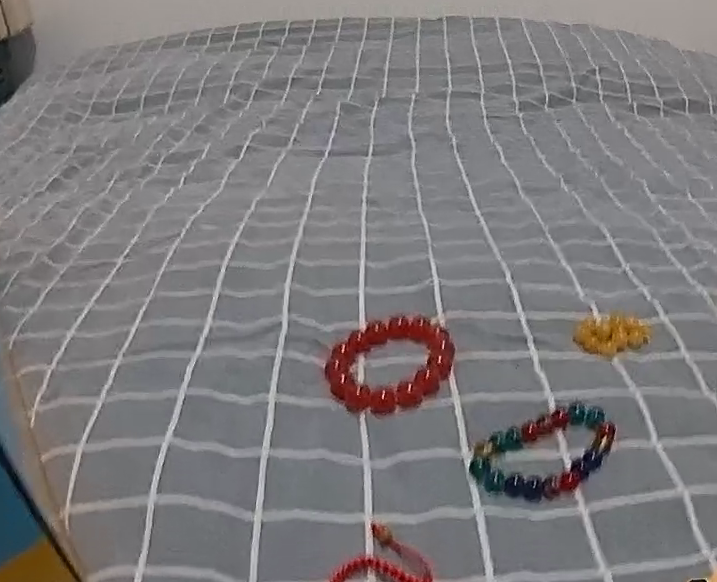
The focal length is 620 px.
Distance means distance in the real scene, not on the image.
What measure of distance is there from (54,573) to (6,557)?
2.3 cm

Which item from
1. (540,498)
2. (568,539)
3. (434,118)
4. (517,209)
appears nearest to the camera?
(568,539)

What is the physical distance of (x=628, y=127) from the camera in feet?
2.640

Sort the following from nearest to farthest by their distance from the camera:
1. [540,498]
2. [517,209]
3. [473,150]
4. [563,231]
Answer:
[540,498], [563,231], [517,209], [473,150]

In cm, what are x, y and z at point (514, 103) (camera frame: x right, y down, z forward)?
(21.9, -28.4, 86.1)

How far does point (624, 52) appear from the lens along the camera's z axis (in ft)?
3.297

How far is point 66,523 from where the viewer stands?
0.248 m

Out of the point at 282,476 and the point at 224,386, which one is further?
the point at 224,386

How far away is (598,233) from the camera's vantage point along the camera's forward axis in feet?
1.570

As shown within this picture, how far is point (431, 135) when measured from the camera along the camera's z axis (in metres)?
0.738

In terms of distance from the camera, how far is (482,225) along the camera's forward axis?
0.498 m

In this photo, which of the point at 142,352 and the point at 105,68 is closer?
the point at 142,352

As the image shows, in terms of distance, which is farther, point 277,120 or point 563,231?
point 277,120

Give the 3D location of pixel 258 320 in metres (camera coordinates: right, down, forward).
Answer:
(-0.062, 0.017, 0.377)

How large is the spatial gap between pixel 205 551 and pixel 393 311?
0.639 feet

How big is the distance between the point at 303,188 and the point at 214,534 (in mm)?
400

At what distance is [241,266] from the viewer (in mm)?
438

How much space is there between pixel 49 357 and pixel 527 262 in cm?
33.1

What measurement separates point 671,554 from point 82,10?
1399 mm

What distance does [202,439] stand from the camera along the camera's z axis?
0.947 ft

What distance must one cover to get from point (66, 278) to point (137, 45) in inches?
35.14

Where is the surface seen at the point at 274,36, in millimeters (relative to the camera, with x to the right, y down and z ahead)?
(-165, -494, 1107)

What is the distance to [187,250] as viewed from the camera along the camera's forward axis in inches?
18.53
